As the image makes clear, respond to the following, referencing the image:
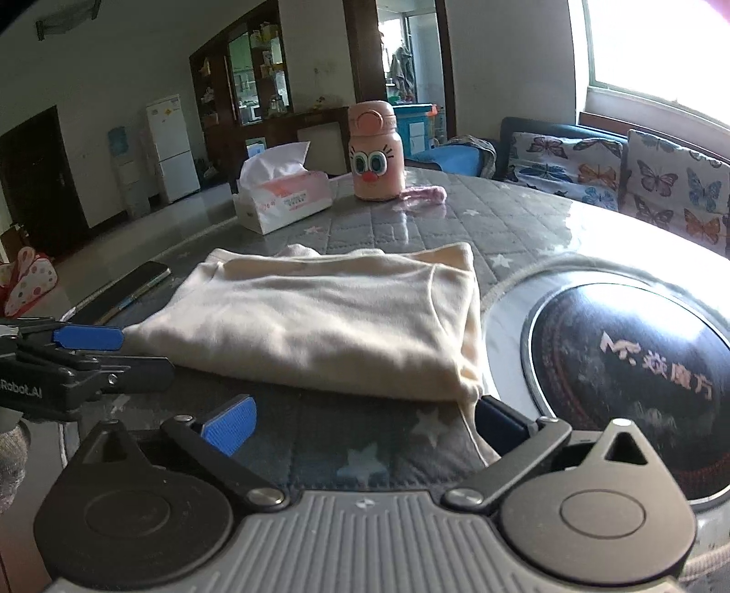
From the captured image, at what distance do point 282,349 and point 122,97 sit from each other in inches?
204.44

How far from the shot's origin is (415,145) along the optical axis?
3278mm

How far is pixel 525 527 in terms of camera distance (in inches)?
1.76

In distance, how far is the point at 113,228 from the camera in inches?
139.61

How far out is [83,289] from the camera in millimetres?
2455

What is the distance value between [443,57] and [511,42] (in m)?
0.483

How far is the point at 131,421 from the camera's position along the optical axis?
0.197 meters

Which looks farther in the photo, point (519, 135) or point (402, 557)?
point (519, 135)

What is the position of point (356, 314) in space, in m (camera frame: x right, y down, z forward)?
(-0.007, -0.001, 0.236)

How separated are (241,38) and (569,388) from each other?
183.59 inches

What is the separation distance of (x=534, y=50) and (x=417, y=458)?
2.139 meters

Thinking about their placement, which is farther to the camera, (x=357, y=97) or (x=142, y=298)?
(x=357, y=97)

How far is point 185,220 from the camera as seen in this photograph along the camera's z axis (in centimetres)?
320.3

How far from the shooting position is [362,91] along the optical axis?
2251mm

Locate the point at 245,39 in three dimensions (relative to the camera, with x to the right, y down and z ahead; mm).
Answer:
(-1440, -3318, 2844)

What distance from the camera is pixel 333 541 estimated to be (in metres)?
0.045

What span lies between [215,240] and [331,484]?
411 mm

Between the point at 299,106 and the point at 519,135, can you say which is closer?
the point at 519,135

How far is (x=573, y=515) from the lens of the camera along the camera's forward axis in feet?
0.146

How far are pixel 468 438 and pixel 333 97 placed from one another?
2.959 meters

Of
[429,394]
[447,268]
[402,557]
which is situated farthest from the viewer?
[447,268]

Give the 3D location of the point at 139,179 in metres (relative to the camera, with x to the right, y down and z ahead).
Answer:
(-3.045, -1.834, 3.547)

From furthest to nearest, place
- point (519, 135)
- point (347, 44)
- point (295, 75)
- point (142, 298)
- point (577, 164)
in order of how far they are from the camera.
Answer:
point (295, 75), point (347, 44), point (519, 135), point (577, 164), point (142, 298)
